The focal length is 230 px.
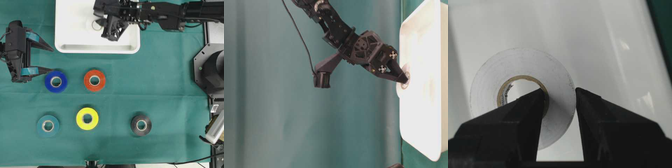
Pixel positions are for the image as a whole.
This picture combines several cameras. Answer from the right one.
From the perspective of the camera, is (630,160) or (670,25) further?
(670,25)

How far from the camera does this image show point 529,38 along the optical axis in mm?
237

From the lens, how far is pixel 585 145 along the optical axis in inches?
4.98

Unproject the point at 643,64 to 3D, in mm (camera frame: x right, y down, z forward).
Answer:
(92, -24, 245)

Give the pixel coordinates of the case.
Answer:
[605, 42]

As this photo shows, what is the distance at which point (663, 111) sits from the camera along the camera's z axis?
0.801 feet

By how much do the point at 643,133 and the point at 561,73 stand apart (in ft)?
0.27

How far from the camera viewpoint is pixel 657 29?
25.4 centimetres

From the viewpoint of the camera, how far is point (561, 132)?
157 mm

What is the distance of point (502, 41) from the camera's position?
23.4 centimetres

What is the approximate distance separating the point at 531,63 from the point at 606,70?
0.11 meters

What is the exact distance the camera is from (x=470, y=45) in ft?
0.75

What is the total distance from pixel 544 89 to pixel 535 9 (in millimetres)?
122

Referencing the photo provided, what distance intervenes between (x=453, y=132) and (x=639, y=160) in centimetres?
19.0

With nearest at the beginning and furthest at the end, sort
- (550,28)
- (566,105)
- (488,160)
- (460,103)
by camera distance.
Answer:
(488,160) → (566,105) → (460,103) → (550,28)

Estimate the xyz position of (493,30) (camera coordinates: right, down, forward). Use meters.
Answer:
(-0.067, -0.059, 0.234)

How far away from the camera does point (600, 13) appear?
0.25 metres

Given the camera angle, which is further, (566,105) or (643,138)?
(566,105)
